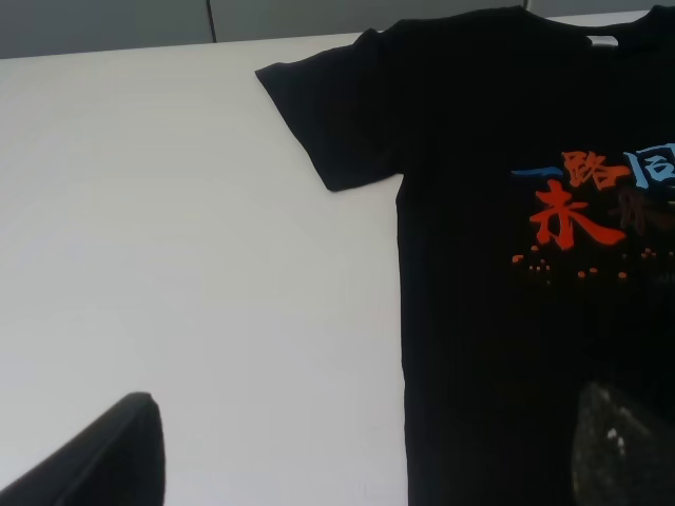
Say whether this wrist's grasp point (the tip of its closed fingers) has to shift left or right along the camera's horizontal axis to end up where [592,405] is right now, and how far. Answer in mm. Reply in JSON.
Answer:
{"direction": "right", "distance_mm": 40}

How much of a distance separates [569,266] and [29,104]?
49.2 cm

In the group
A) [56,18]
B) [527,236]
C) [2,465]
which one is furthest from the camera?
[56,18]

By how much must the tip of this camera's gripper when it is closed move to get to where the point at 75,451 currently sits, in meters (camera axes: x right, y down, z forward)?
(-0.043, -0.001, -0.027)

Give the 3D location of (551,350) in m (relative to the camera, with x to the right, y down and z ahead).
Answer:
(0.138, 0.062, 0.429)

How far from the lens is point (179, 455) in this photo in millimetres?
386

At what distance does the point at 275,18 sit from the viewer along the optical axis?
0.767 m

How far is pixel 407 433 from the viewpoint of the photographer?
1.290 ft

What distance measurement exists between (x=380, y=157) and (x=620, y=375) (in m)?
0.255

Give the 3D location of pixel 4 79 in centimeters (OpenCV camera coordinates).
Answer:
(-32.3, -17.0, 61.6)

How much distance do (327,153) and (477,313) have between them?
199 millimetres

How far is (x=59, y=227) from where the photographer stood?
0.499m

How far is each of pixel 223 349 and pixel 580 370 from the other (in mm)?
236

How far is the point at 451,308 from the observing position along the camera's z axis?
450 mm

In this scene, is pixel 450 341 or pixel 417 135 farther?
pixel 417 135

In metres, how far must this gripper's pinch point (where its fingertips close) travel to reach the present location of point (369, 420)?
0.287

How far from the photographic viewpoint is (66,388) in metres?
0.413

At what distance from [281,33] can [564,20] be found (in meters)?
0.327

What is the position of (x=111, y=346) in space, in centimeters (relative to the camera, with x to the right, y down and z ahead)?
(-15.6, 6.0, 43.3)

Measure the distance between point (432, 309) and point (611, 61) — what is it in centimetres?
35.9

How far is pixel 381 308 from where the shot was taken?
45.4 centimetres

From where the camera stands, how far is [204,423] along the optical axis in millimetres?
399

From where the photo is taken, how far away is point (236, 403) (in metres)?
0.408

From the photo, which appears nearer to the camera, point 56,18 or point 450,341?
point 450,341

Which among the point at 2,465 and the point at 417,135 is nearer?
the point at 2,465

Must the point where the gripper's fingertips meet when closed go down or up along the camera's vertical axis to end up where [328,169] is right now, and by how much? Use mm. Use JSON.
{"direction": "up", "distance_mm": 105}

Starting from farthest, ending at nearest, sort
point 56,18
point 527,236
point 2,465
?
point 56,18
point 527,236
point 2,465
